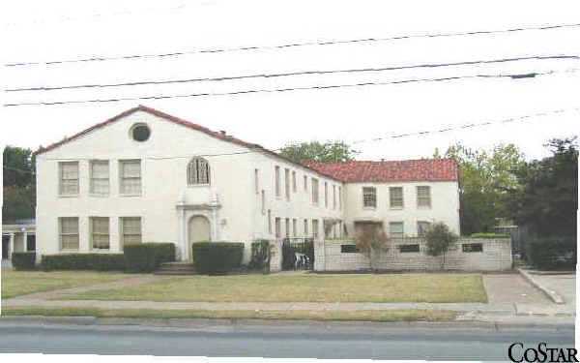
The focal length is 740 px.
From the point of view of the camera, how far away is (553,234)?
1164 inches

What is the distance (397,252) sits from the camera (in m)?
30.8

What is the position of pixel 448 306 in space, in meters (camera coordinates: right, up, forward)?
(3.58, -2.83, 16.73)

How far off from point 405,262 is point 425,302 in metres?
13.2

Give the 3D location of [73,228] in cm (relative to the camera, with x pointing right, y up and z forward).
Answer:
(-1006, -221, 3438)

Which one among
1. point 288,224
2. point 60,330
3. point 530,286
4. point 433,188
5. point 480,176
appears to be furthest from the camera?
point 480,176

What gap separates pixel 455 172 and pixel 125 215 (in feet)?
79.8

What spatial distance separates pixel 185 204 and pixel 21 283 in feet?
29.0

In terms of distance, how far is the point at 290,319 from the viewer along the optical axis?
49.8 feet

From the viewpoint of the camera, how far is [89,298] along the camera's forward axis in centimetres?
1956

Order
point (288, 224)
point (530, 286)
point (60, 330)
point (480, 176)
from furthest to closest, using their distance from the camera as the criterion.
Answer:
point (480, 176)
point (288, 224)
point (530, 286)
point (60, 330)

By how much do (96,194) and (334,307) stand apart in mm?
19977

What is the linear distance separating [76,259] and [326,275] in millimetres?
12196

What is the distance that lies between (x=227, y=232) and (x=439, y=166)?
22.6 m

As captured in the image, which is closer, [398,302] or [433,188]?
[398,302]

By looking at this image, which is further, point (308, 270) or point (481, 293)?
point (308, 270)

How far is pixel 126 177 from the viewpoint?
33875mm

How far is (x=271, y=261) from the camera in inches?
1227

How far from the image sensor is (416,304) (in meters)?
17.2

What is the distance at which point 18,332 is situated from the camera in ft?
46.5

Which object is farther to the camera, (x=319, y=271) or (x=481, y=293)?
(x=319, y=271)

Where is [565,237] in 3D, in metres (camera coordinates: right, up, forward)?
(10.55, -2.14, 28.22)

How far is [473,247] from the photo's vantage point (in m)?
30.7
